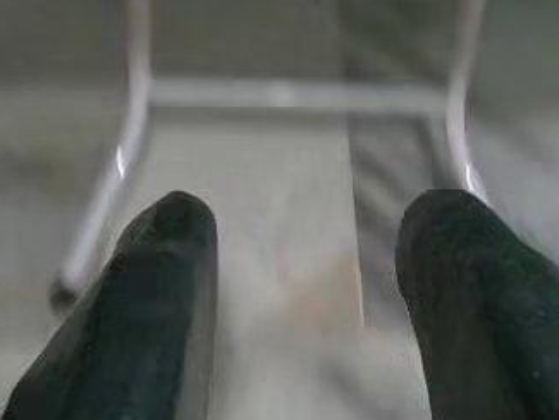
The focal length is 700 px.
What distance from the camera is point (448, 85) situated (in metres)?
0.741

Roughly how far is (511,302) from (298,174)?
0.779 m

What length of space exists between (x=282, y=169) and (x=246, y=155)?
48 mm

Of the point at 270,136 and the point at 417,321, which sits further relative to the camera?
the point at 270,136

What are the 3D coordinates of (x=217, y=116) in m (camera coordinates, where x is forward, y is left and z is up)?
(0.881, 0.079, 0.120)

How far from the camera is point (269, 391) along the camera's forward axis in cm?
71.2

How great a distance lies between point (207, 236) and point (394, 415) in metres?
0.660

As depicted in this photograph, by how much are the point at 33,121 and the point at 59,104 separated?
0.039 meters

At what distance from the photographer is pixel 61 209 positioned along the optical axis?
81.7 cm

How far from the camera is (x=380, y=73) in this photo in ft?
3.071

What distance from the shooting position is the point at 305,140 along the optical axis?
0.869 m

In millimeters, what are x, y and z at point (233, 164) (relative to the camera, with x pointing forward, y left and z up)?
(848, 57, 56)

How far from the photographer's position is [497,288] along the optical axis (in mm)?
71

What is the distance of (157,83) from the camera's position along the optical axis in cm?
77.6

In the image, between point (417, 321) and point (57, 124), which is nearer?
point (417, 321)

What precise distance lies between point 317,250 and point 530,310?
2.401 feet

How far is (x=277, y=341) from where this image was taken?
741 mm

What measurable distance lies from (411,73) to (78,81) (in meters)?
0.444

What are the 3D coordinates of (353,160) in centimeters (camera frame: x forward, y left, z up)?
(85.6, -9.0, 6.1)

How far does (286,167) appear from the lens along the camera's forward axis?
84.9cm
